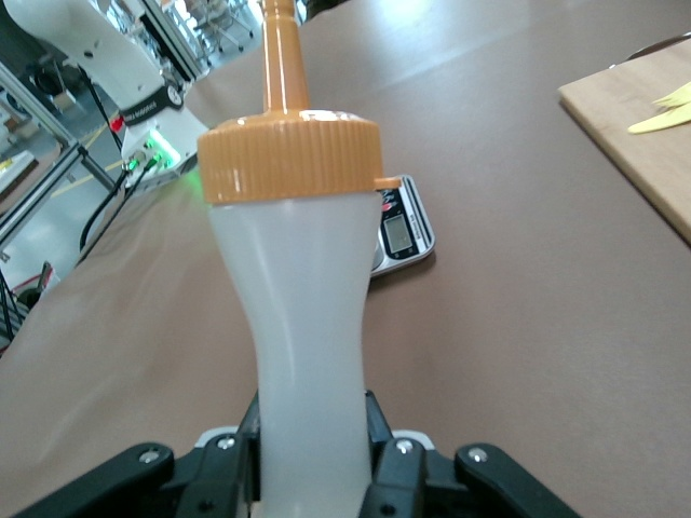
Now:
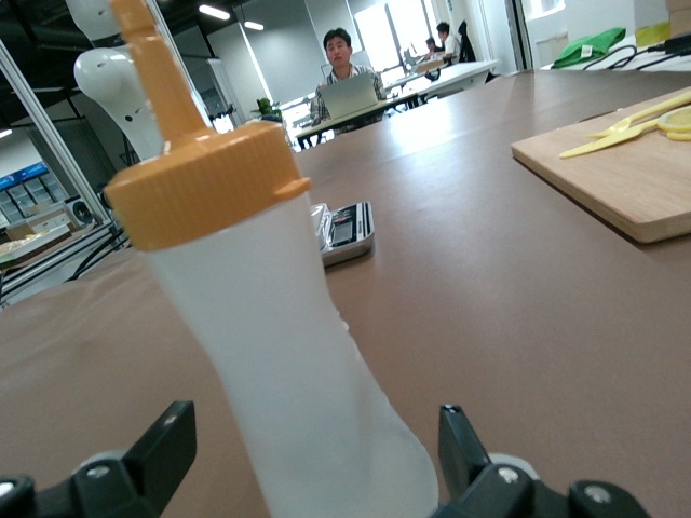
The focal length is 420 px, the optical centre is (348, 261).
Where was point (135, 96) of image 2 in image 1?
[91, 28]
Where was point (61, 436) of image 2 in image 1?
hidden
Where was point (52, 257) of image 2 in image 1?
[31, 194]
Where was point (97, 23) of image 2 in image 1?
out of view
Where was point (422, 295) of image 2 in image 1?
[510, 337]
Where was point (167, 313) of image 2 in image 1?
[225, 324]
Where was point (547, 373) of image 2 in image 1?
[670, 473]
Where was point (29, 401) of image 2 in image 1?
[131, 440]
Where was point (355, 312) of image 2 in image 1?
[442, 353]
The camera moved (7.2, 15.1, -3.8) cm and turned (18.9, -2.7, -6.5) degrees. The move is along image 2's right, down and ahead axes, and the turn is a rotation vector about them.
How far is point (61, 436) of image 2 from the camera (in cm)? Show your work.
Match in image 1: hidden, so can't triangulate
Estimated depth ≈ 31.6 cm
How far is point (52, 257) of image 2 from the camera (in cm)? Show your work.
Match in image 1: (31, 194)
Lens distortion: small
With the camera's turn undone = (31, 194) rotated by (-18.9, 2.7, 6.5) degrees = (66, 300)
Shift in y = 300 - 257 = 43 px
Pixels from centre = 300 - 261 = 39 px
Depth = (focal length × move down - pixels from centre × move ahead) / shift = (420 × 15.1 - 39 × (-3.8)) / 43 = (6342 - (-148.2)) / 43 = 6490.2 / 43 = 150.9 cm
